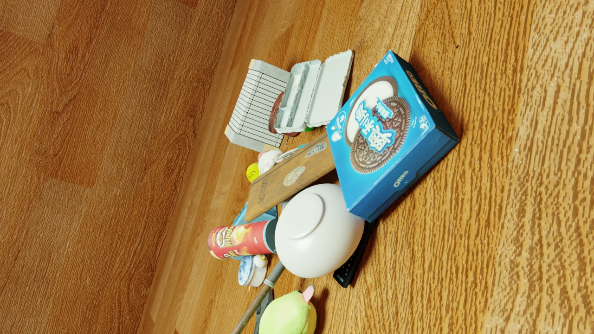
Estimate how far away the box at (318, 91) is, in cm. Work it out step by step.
Edge pixels: (351, 50), (277, 132)
True size across the line of sight ~ 26.3 cm
Apparent size = sqrt((351 - 277)**2 + (132 - 50)**2) = 110 px
Focal length ~ 430 px
Depth = focal length * true size / apparent size = 430 * 26.3 / 110 = 102.8 cm
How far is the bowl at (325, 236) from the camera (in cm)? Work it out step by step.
Edge pixels: (319, 184), (319, 277)
True size across the line of sight ~ 16.0 cm
Apparent size = 277 - 184 = 93 px
Depth = focal length * true size / apparent size = 430 * 16.0 / 93 = 74.0 cm
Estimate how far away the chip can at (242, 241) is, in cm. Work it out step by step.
Edge pixels: (207, 244), (274, 235)
True size across the line of sight ~ 16.6 cm
Apparent size = sqrt((274 - 207)**2 + (244 - 235)**2) = 68 px
Depth = focal length * true size / apparent size = 430 * 16.6 / 68 = 105.0 cm
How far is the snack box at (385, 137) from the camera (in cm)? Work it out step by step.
Edge pixels: (345, 205), (443, 115)
True size across the line of sight ~ 22.5 cm
Apparent size = sqrt((443 - 345)**2 + (205 - 115)**2) = 133 px
Depth = focal length * true size / apparent size = 430 * 22.5 / 133 = 72.7 cm
